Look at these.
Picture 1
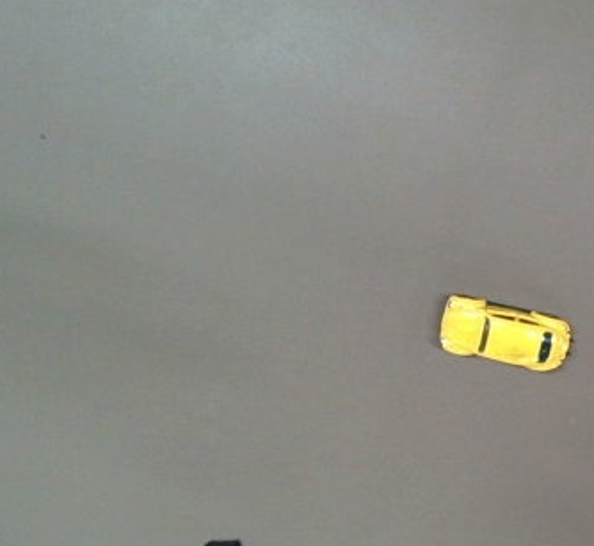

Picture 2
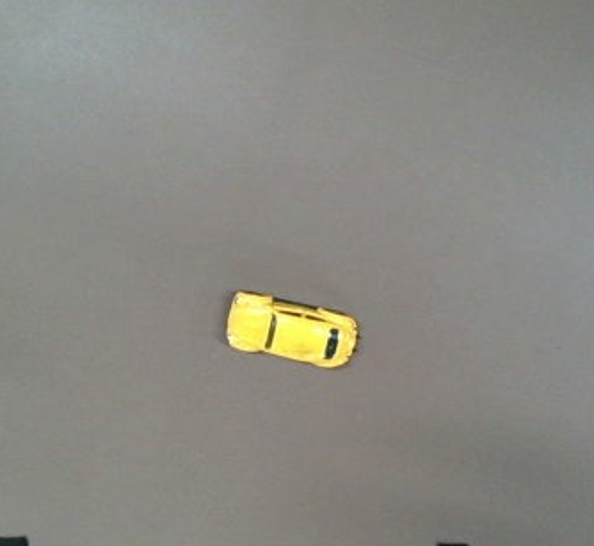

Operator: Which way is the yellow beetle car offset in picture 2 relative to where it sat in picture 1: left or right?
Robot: Left
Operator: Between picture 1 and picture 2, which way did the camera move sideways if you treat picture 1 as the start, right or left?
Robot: Right
